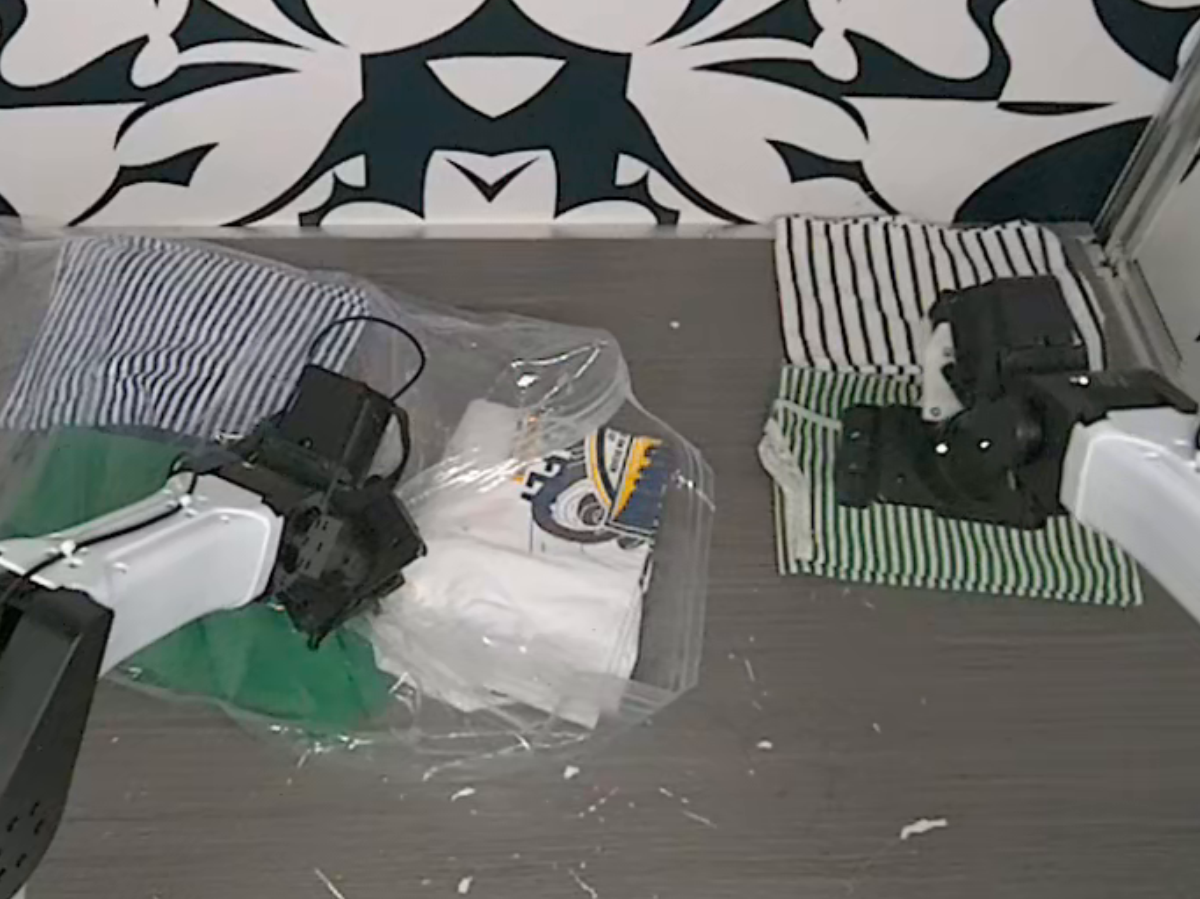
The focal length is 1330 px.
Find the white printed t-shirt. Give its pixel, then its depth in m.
(531, 580), 0.982 m
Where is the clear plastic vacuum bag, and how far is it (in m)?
(564, 583), 0.977 m
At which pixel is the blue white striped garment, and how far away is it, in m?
(127, 332), 1.057 m
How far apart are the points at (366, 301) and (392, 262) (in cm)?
12.1
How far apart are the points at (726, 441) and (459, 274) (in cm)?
28.8
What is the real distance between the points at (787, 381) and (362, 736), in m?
0.46
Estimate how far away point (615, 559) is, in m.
0.99
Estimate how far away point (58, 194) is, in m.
1.23
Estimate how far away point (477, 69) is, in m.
1.13
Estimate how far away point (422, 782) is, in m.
0.90
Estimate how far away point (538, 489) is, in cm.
103.5
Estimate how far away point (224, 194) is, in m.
1.24
